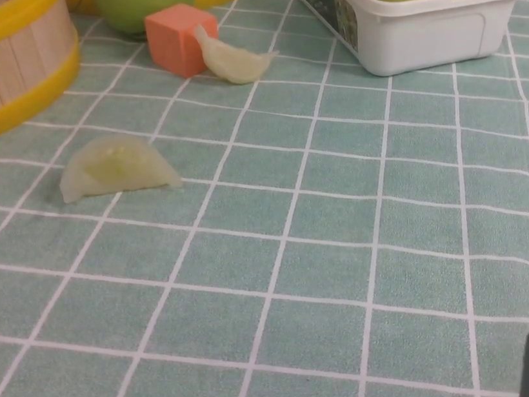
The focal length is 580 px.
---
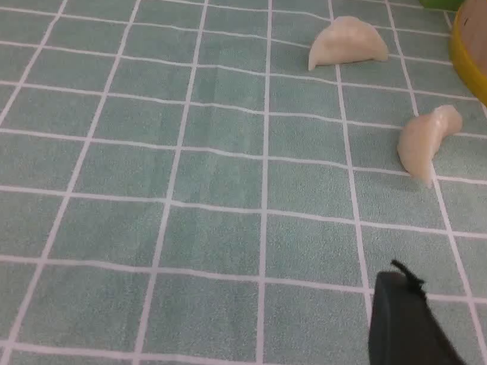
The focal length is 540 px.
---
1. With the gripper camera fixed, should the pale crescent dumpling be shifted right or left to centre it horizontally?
left
